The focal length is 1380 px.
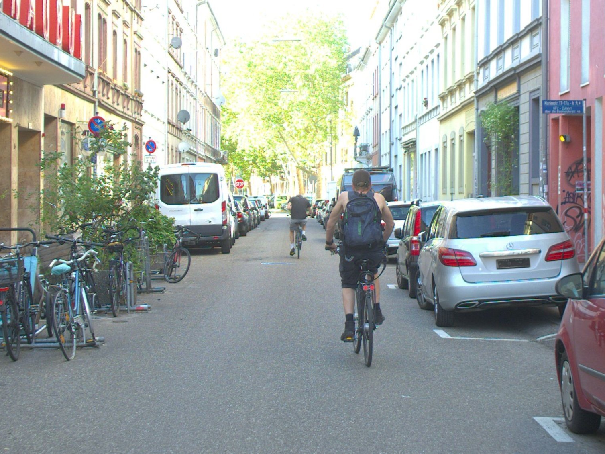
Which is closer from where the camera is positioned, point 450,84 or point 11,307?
point 11,307

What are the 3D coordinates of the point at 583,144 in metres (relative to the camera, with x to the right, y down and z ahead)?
(5.94, -1.73, 29.01)

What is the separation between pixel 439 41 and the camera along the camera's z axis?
192 feet

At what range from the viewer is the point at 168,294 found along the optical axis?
72.3 ft

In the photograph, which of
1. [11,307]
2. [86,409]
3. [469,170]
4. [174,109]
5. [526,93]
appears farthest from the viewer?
[174,109]

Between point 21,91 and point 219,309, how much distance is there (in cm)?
1194

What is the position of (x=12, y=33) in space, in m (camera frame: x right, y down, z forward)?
(-4.91, -3.25, 23.27)

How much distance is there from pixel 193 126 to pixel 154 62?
62.7ft

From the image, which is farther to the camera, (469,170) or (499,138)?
(469,170)

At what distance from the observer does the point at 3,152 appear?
27.8 metres

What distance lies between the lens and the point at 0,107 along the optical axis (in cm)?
2739

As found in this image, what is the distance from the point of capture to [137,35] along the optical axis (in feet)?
166

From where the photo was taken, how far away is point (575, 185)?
1142 inches

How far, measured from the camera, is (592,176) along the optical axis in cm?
2902

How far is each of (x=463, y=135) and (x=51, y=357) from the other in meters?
36.6

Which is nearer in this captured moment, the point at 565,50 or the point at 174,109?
the point at 565,50

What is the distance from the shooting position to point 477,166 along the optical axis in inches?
1766

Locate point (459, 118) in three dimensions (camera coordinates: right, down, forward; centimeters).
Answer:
(581, -399, 5092)

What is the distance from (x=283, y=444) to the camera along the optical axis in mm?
8540

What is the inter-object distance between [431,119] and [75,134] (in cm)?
2537

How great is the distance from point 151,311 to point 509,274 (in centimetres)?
506

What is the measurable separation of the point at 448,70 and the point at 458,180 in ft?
19.3

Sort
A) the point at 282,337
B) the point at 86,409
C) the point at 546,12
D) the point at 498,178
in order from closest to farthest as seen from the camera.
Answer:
the point at 86,409
the point at 282,337
the point at 546,12
the point at 498,178
